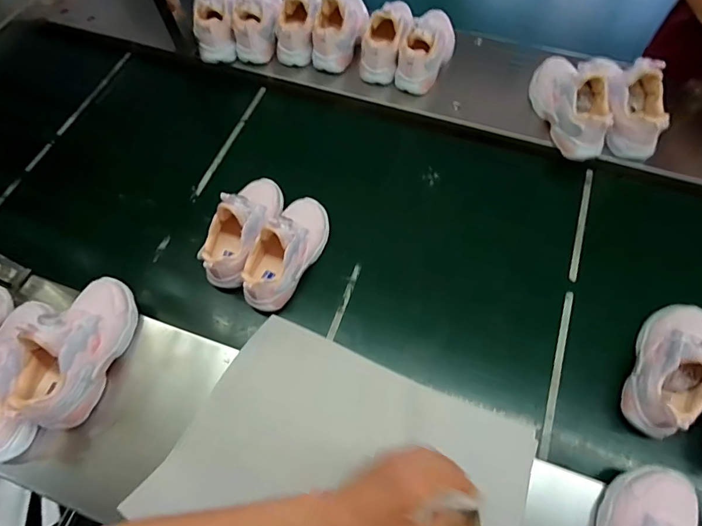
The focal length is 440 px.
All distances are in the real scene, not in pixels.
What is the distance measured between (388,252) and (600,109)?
40.8 cm

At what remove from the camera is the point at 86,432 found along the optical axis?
57.8 centimetres

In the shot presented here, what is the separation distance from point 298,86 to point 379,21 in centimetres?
20.6

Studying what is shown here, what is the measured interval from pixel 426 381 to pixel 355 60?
603 mm

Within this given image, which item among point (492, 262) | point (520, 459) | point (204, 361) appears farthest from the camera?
point (492, 262)

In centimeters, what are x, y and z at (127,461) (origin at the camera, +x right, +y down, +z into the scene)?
(-27.1, 24.1, 54.8)

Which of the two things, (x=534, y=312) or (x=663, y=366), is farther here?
(x=534, y=312)

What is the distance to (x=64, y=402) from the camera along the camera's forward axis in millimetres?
544

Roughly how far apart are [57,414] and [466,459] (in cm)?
49.6

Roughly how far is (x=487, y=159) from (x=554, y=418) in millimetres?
431

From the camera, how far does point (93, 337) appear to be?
1.864ft

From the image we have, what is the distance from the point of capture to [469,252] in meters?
0.67

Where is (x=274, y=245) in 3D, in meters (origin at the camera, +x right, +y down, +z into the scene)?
(-0.117, -0.027, 0.676)

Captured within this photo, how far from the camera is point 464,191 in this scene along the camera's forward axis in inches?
28.43

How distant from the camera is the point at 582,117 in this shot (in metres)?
0.66

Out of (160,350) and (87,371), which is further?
(160,350)

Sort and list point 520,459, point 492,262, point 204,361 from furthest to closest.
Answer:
point 492,262, point 204,361, point 520,459

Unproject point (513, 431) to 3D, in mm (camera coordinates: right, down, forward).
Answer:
(197, 204, 527)

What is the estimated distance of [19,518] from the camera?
0.86m

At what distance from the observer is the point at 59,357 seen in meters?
0.53

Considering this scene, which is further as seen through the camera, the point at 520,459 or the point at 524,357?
the point at 524,357

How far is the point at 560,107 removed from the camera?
0.69 m

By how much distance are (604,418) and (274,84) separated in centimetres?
80.3
